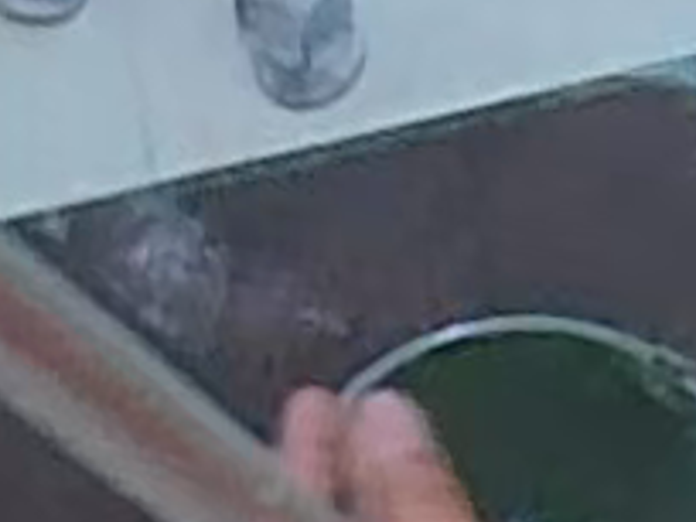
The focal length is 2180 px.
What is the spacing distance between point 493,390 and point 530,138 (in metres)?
0.599

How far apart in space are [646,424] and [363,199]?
27.80 inches

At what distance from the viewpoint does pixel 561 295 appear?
77.92 inches

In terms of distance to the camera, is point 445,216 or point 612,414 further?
point 445,216

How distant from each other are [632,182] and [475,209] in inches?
6.23

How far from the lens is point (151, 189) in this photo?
1.933 metres

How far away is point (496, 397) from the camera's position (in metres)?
1.322

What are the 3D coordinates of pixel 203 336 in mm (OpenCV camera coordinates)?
(-115, 60, 1743)

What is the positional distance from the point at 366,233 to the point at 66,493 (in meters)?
0.406

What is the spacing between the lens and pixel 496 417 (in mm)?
1330

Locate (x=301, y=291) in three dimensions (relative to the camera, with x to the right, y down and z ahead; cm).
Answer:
(-3.8, 2.6, 184.1)

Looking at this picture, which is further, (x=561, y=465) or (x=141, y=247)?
(x=141, y=247)

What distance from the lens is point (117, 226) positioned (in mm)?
1836

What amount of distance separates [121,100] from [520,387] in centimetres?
74.9

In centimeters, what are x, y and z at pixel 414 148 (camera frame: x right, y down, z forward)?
(5.9, -10.0, 194.5)

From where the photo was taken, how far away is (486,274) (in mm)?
1992

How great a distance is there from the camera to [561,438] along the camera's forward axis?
4.357ft

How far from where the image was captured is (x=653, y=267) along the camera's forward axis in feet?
6.288

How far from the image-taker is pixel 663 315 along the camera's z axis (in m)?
1.950

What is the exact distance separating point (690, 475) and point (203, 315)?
0.552m
